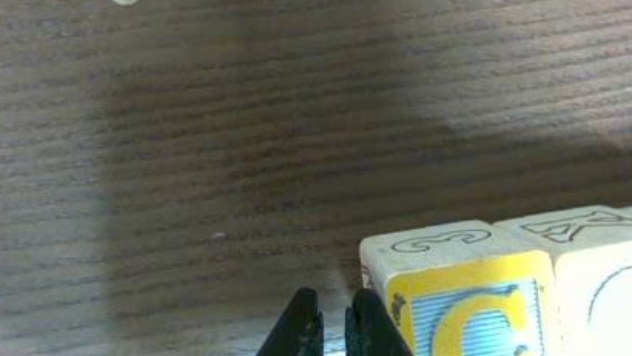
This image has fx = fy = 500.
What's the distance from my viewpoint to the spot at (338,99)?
Around 11 cm.

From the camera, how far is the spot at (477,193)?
Approximately 11 cm.

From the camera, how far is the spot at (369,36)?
11 cm, roughly.

